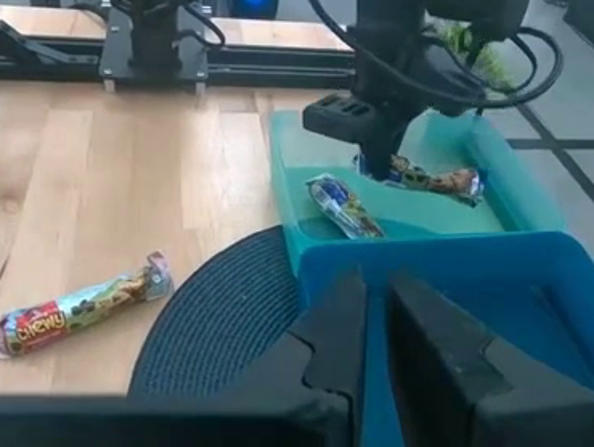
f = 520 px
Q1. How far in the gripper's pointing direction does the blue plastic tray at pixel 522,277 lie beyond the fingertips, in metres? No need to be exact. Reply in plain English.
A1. The remaining forward travel before the fingers are even with the blue plastic tray at pixel 522,277 is 0.35 m.

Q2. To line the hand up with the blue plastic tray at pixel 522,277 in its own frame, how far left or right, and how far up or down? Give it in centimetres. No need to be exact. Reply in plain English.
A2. The alignment correction needed for the blue plastic tray at pixel 522,277 in the gripper's frame is 18 cm to the right and 18 cm down.

